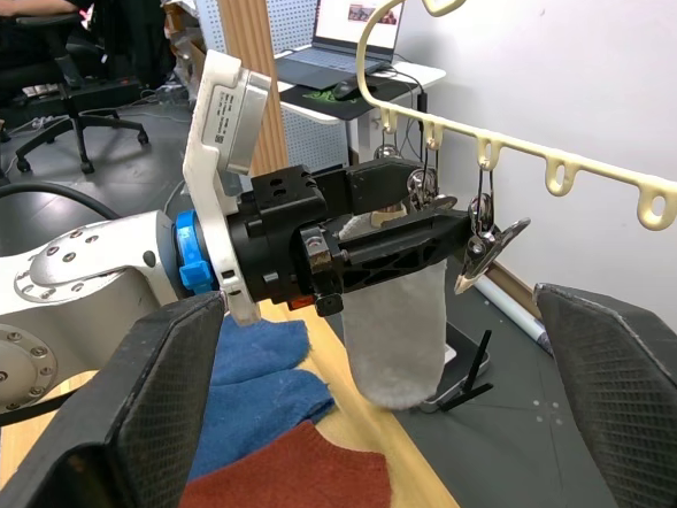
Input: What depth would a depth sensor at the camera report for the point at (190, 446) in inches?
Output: around 3.2 in
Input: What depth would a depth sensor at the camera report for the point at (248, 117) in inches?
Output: around 6.8 in
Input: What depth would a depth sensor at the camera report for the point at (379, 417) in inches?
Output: around 14.6 in
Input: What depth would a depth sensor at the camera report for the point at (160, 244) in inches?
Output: around 7.3 in
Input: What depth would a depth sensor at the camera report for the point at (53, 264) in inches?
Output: around 7.3 in
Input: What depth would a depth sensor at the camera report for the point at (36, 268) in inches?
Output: around 7.3 in
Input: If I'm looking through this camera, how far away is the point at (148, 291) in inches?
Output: around 7.4 in
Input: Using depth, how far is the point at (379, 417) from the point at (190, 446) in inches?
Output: around 12.3 in
